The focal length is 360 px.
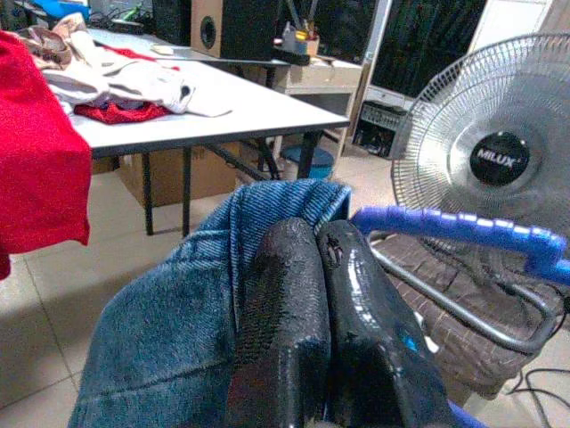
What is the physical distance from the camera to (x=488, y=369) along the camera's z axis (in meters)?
0.713

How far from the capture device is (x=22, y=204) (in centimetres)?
45.2

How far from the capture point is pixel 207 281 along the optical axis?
0.347ft

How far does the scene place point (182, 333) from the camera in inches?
4.16

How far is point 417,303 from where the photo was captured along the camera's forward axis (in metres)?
0.808

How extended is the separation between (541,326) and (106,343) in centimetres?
92.8

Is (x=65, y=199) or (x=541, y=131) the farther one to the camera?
(x=541, y=131)

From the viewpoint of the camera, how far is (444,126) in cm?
76.6

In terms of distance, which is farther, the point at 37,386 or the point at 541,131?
the point at 37,386

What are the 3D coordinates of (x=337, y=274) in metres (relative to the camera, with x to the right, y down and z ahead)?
(0.009, 0.012, 0.071)

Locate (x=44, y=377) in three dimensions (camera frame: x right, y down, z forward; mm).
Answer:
(-609, 403, 899)

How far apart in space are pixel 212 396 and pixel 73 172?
1.600ft

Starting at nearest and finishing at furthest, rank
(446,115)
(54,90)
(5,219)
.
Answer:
(5,219) < (54,90) < (446,115)

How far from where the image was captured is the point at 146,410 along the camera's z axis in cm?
10.5

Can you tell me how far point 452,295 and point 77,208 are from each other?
775mm

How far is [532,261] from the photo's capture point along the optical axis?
9.1cm

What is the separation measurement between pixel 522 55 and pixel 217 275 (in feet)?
2.589
